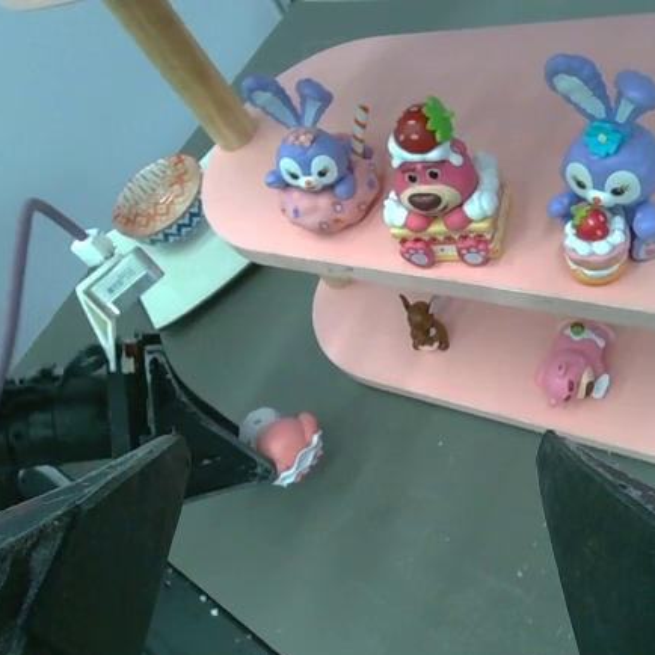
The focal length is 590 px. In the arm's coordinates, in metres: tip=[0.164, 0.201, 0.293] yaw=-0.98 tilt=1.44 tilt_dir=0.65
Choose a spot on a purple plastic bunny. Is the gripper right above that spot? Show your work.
Purple plastic bunny: at (613, 166)
Where the gripper would land: (537, 618)
Gap right in the image ≈ 0.080 m
Gap up in the image ≈ 0.112 m
Image right, in the arm's axes = (cos(yaw), sin(yaw)) = (cos(-0.98), sin(-0.98)) = (0.557, -0.830)
Image up, in the arm's axes = (-sin(yaw), cos(yaw)) = (0.830, 0.557)
Move = gap right × image right + gap up × image up = 0.080 × (0.557, -0.830) + 0.112 × (0.830, 0.557) = (0.138, -0.004) m
Goal = tip + move = (0.164, 0.201) + (0.138, -0.004) = (0.302, 0.197) m
Distance to move = √(0.138² + (-0.004)²) = 0.138 m
Lined up (within 0.02 m)? 0.138 ≥ 0.02, so no
